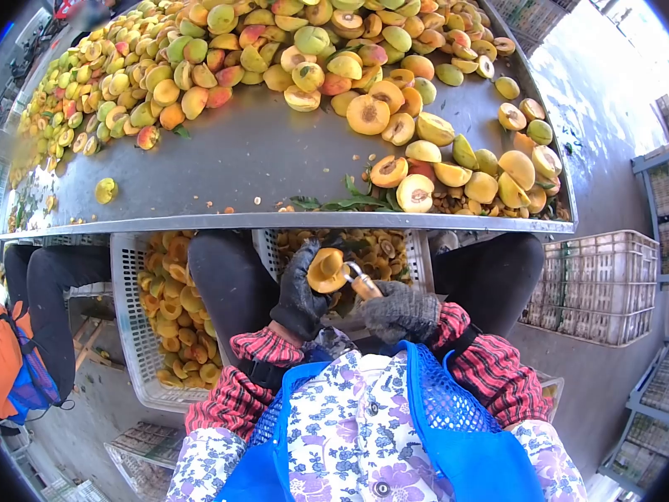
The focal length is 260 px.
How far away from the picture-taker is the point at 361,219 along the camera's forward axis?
35.2 centimetres

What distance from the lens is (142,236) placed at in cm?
65.2

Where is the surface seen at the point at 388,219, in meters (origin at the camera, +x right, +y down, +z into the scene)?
(0.075, -0.044, 0.353)

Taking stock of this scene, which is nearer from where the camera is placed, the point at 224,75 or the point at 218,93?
the point at 224,75

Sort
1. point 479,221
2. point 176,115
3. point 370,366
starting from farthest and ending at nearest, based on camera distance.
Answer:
point 176,115 → point 479,221 → point 370,366

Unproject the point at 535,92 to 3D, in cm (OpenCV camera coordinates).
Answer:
(49.5, -38.9, 39.5)

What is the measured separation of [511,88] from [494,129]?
5.59 inches

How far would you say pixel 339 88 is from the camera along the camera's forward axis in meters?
0.393

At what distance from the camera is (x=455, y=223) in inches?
13.66

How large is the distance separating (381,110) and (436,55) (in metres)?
0.286

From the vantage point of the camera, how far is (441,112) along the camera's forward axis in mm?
423

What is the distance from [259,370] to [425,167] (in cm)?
38.8

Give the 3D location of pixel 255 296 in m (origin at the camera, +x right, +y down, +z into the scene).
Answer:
(-0.130, 0.076, 0.409)

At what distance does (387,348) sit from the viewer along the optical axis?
1.124ft

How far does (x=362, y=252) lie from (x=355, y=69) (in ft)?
1.329

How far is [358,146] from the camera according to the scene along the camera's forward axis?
41.5cm

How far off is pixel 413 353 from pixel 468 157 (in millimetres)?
319

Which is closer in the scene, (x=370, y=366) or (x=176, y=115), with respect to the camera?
(x=370, y=366)

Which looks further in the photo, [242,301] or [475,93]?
[475,93]

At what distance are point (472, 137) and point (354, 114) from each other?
0.243 meters

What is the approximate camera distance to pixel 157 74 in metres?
0.344

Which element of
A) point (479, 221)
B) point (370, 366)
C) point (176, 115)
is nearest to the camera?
point (370, 366)

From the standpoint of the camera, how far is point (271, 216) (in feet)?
1.139
